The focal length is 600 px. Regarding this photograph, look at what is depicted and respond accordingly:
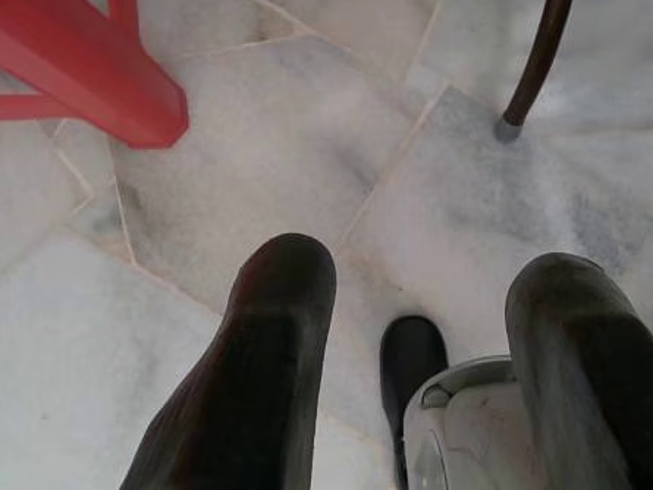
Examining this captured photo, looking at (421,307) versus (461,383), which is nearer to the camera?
(461,383)

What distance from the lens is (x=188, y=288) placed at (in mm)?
644

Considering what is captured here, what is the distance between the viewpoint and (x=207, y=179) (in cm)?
64.9

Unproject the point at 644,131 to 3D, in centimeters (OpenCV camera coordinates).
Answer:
(34.7, -12.5, 61.9)

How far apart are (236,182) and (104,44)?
196 millimetres

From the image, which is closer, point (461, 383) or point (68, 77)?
point (461, 383)

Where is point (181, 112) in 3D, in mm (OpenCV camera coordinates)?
(-152, -140, 640)

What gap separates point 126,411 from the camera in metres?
0.643

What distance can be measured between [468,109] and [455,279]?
0.185 metres

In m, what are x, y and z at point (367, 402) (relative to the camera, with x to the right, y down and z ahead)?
(0.043, 0.167, 0.624)

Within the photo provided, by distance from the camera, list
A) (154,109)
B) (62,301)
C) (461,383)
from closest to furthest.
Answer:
(461,383) → (154,109) → (62,301)

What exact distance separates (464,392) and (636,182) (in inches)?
17.54

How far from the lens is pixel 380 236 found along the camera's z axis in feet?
2.079

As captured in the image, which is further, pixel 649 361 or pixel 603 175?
pixel 603 175

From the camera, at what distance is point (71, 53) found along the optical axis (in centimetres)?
45.8

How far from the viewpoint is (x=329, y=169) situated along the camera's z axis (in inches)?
25.25

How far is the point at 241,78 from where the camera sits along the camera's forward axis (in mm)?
654

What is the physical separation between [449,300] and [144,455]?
58.0 cm

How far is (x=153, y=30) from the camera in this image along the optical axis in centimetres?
66.5

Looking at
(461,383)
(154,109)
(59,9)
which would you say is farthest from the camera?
(154,109)

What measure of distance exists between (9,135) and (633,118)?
2.220 ft

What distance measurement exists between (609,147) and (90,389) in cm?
61.5

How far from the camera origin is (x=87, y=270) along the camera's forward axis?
65.5 cm
